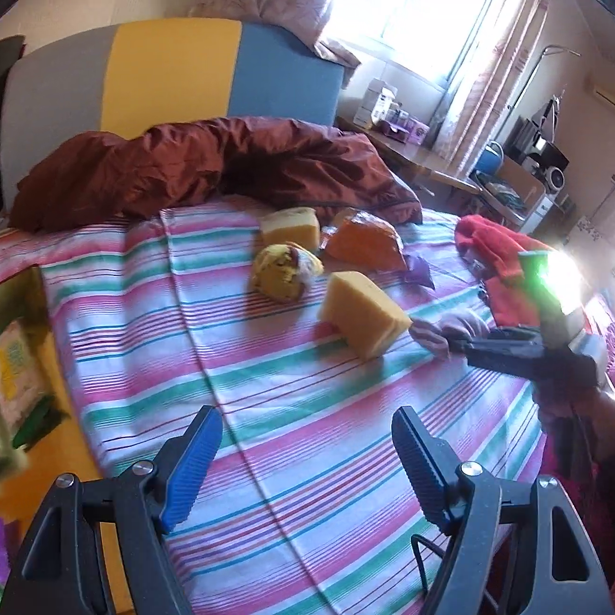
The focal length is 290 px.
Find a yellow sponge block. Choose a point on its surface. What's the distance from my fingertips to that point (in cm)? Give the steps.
Where the fingertips would meet: pixel (306, 406), depth ≈ 13.1 cm
Yellow sponge block: pixel (369, 321), depth ≈ 25.1 cm
Ahead = object depth - fingertip depth = 25.1 - 13.1 = 12.0 cm
Right of the fingertips ≈ 5.5 cm
Down from the fingertips ≈ -4.3 cm
Total distance = √(ahead² + right² + down²) = √(12.0² + 5.5² + (-4.3)²) = 13.9 cm
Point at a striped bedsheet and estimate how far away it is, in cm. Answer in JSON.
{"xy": [303, 520], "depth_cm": 16.6}
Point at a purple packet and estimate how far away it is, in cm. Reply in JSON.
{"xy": [417, 274], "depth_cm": 36.3}
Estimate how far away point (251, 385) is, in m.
0.220
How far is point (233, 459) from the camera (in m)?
0.181
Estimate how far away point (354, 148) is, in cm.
39.3
